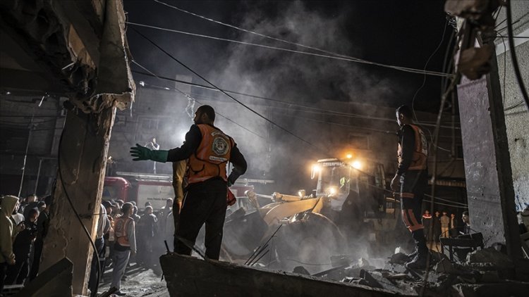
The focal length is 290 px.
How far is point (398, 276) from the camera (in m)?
3.900
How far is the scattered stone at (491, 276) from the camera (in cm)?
341.8
